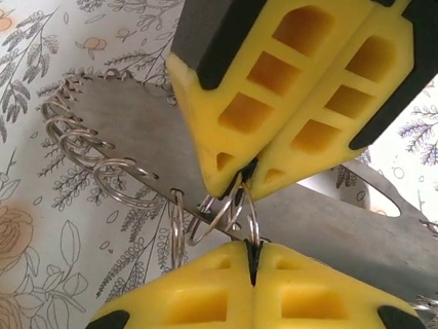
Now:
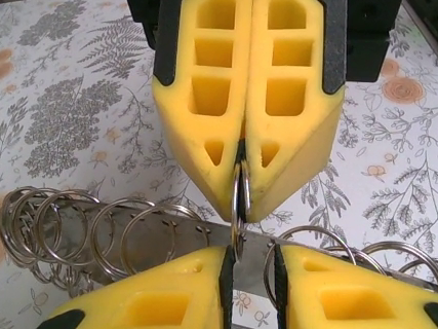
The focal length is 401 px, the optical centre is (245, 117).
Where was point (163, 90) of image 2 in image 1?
moved
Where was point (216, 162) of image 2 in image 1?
moved
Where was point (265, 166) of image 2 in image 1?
moved
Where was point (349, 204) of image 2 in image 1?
hidden
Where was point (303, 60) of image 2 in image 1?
moved
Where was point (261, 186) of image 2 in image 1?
moved
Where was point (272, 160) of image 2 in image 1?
moved
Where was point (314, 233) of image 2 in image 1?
hidden
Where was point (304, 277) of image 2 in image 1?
on the gripper
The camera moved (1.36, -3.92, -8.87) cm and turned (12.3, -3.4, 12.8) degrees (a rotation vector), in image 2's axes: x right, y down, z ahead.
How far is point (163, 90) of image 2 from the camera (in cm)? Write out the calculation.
Match in image 1: it moved, so can't triangulate
Estimated depth ≈ 10.4 cm
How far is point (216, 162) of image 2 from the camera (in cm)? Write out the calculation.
Match in image 1: it moved, so can't triangulate
Estimated depth ≈ 10.1 cm
